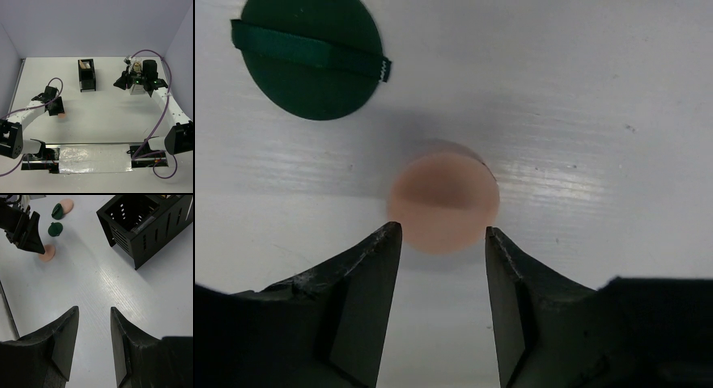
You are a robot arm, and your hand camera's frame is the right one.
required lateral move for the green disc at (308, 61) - left
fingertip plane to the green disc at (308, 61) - 34 mm
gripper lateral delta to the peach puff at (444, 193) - 1 mm to the right
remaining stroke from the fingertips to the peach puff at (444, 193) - 23 mm
